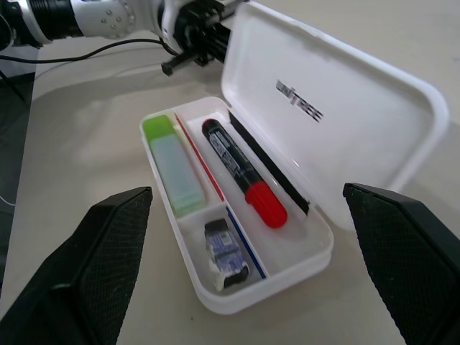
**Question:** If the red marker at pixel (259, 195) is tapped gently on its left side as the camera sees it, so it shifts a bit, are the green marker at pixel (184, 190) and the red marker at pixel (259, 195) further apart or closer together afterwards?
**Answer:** Further apart

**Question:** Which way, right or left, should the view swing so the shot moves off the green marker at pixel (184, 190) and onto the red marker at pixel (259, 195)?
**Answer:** Right

